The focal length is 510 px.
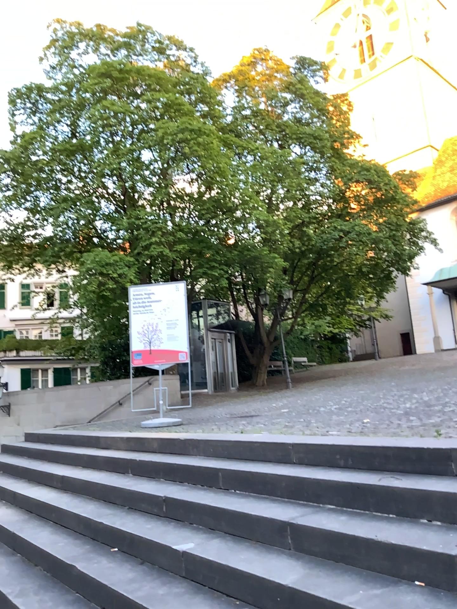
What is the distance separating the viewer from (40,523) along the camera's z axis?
427 centimetres

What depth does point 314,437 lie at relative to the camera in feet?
11.4

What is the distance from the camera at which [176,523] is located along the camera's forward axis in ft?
10.9

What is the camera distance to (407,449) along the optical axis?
110 inches

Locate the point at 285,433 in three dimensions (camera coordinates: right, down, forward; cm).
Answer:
(46, 106, 396)

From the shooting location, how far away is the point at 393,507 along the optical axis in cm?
253

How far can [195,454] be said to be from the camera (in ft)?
14.1

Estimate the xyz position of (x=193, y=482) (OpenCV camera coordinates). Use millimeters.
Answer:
(-269, 1434, 3916)

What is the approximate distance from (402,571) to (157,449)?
3.07 metres

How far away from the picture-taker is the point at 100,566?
309 cm

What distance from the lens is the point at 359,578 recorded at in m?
2.14

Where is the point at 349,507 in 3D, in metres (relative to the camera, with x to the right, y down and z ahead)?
(0.66, 1.13, 2.72)

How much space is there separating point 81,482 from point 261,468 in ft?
7.00

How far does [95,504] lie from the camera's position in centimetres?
416
